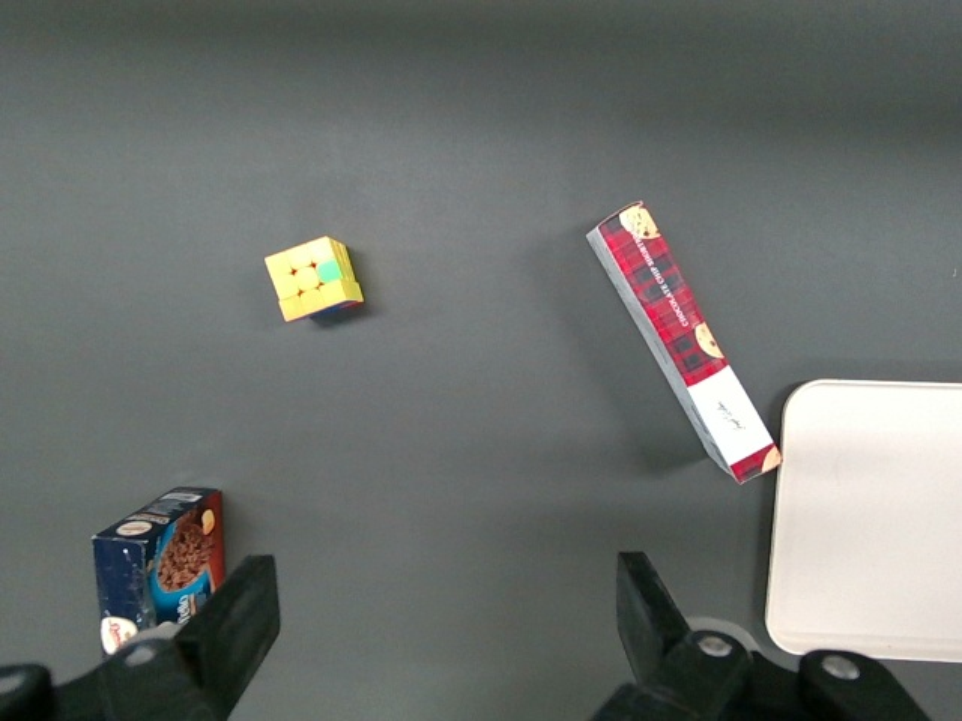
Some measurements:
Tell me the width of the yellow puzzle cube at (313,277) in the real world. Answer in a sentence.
The real-world width of the yellow puzzle cube at (313,277) is close to 6.6 cm.
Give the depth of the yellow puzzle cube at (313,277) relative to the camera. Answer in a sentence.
The camera's distance to the yellow puzzle cube at (313,277) comes out to 48.6 cm.
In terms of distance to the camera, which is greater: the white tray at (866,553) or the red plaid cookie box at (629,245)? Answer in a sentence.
For the white tray at (866,553) versus the red plaid cookie box at (629,245), the deeper object is the white tray.
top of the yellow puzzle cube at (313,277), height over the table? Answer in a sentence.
The top of the yellow puzzle cube at (313,277) is 5.6 cm above the table.
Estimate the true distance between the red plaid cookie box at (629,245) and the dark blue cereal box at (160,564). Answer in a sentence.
The 3D distance between the red plaid cookie box at (629,245) and the dark blue cereal box at (160,564) comes to 45.5 cm.
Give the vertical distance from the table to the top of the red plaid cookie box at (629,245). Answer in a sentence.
The top of the red plaid cookie box at (629,245) is 8.7 cm above the table.
